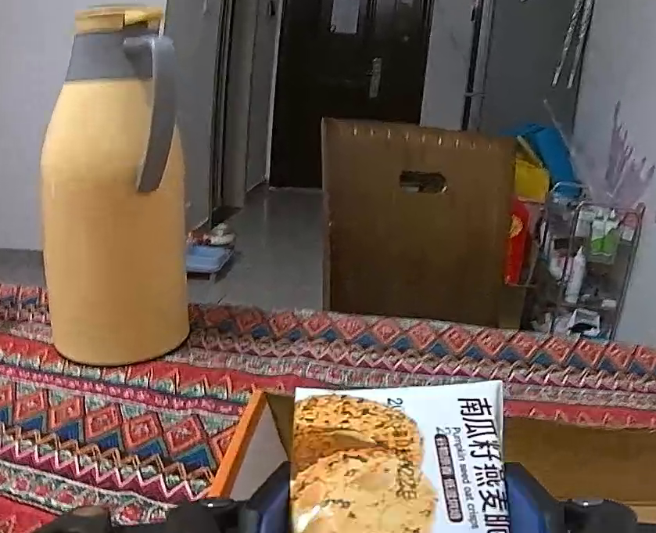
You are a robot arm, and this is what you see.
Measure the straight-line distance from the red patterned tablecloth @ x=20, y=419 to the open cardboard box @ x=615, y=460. Somewhere around 440 millimetres.
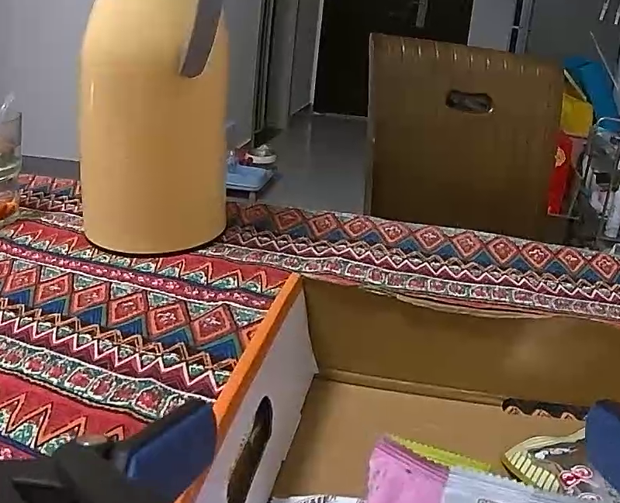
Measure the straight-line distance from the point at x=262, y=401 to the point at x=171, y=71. Somewhere around 290 millimetres.
